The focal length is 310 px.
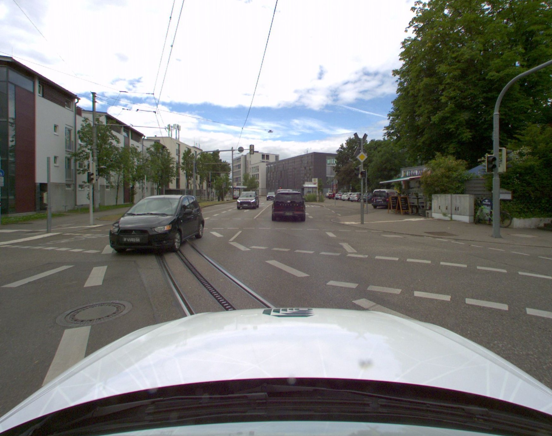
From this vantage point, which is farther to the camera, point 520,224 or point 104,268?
point 520,224

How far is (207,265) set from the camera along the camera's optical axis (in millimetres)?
6800

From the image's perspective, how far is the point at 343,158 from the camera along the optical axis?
61779mm

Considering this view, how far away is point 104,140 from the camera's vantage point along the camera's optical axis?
2921 cm

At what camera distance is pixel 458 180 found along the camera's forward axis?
17.0 metres

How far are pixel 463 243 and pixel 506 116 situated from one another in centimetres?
1349

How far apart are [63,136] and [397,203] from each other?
2934 cm

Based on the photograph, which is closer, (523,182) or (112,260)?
(112,260)

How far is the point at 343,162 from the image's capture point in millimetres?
62827

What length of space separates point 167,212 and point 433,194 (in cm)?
1505

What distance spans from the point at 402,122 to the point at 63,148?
30.0m

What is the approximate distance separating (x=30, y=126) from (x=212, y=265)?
2566cm

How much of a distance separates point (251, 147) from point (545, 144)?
23.7m

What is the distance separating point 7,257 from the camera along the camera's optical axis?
8.43m

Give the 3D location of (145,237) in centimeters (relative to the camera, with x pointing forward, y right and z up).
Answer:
(810, -337, -48)

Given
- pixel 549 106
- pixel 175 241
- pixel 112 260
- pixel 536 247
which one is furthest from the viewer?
pixel 549 106

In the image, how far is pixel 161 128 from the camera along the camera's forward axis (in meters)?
29.0

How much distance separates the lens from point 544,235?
11.6 metres

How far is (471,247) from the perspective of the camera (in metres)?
9.24

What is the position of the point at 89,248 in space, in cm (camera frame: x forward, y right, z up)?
(916, -541, -85)

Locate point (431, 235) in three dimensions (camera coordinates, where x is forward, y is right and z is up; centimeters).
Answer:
(1190, 609, -65)

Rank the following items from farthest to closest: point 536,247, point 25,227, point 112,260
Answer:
point 25,227 > point 536,247 > point 112,260

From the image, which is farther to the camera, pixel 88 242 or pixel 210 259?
pixel 88 242
